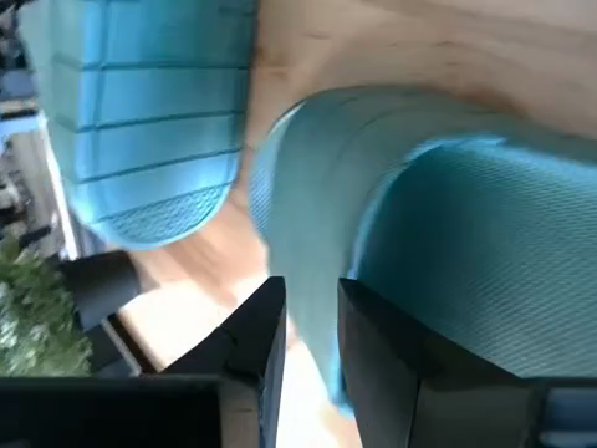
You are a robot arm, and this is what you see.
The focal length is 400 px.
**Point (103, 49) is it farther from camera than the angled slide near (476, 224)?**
Yes.

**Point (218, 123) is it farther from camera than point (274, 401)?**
Yes.

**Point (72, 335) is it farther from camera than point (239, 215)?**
Yes.

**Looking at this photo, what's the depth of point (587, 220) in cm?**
~11.6 cm.

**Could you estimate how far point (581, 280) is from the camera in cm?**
~11.9 cm.

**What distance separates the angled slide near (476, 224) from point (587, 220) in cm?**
~2.9 cm.

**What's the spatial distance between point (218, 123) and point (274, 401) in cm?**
~17.7 cm.

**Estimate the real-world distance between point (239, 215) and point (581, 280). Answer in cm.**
~19.7 cm.

